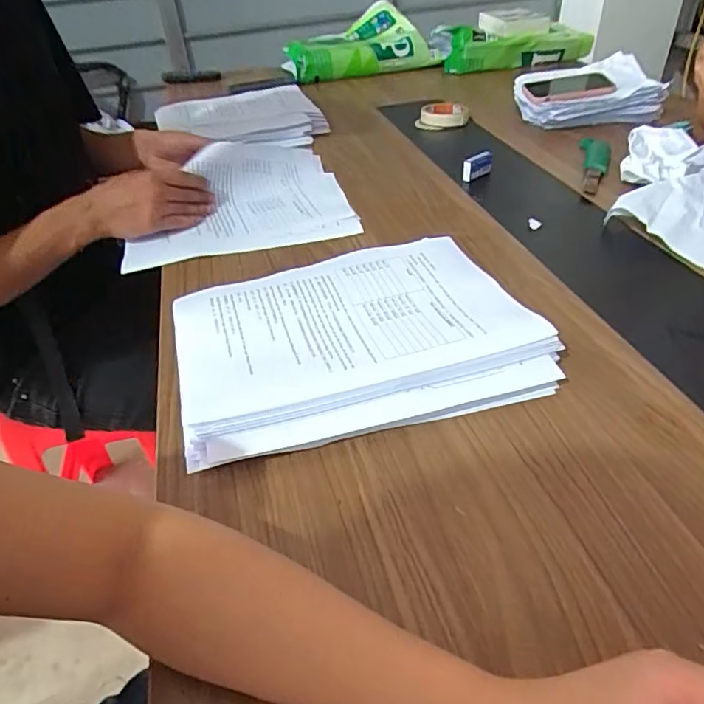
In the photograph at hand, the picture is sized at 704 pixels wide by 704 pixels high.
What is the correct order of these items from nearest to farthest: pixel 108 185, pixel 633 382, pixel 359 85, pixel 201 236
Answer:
1. pixel 633 382
2. pixel 108 185
3. pixel 201 236
4. pixel 359 85

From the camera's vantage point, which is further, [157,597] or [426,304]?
[426,304]

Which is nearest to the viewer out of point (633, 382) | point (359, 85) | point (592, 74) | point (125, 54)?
point (633, 382)

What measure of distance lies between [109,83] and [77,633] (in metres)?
1.845

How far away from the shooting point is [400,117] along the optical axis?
3.412ft

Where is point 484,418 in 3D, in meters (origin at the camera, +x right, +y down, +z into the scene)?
(0.108, 0.054, 0.435)

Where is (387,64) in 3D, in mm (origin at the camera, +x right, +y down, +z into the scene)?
(84, -692, 1291)

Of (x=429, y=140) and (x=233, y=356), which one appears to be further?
(x=429, y=140)

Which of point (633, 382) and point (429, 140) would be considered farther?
point (429, 140)

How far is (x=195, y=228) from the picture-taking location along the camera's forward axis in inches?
28.63

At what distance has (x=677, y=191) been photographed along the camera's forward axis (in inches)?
26.02

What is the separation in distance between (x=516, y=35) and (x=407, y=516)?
122.0 cm

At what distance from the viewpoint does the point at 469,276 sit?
546 mm

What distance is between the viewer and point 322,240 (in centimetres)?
68.1

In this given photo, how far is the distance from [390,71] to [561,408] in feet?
3.741

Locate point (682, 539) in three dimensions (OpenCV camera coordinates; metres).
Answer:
(0.211, 0.120, 0.342)

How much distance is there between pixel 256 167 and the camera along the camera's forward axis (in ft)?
2.605

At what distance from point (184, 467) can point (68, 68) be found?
78.4cm

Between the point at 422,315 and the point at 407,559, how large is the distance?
0.234 meters

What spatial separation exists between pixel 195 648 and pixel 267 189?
658 millimetres

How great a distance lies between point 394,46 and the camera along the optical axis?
1286mm

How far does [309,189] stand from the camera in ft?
2.658

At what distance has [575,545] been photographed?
0.346 metres
